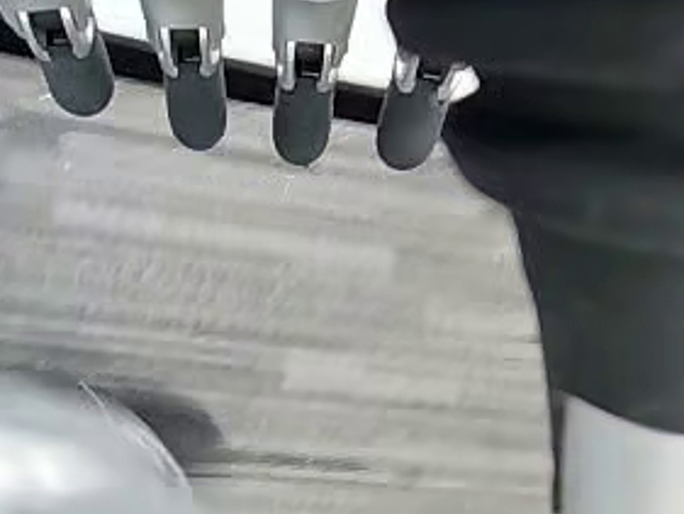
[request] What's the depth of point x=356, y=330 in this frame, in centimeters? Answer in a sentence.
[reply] Relative to the camera, point x=356, y=330 sits at a depth of 67.6 centimeters.
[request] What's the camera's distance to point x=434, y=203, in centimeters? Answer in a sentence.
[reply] Relative to the camera, point x=434, y=203 sits at a depth of 74.4 centimeters.
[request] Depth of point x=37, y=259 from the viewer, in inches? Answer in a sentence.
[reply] Point x=37, y=259 is at a depth of 23.2 inches.
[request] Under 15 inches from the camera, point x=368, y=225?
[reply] no
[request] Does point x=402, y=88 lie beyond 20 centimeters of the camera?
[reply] no
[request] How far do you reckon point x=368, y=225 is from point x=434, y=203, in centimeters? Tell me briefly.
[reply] Straight-line distance, point x=368, y=225 to point x=434, y=203: 7.3 centimeters.
